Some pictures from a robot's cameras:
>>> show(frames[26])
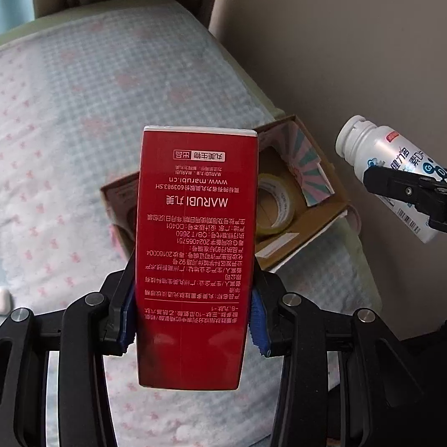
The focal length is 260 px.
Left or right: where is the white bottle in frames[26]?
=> right
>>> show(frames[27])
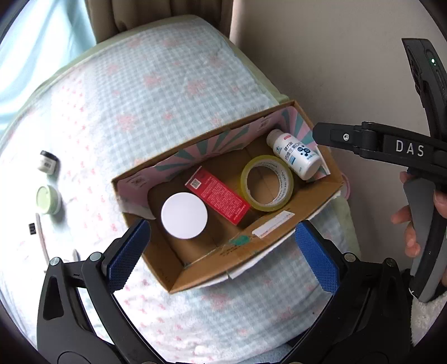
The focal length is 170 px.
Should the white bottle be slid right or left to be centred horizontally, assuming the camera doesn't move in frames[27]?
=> left
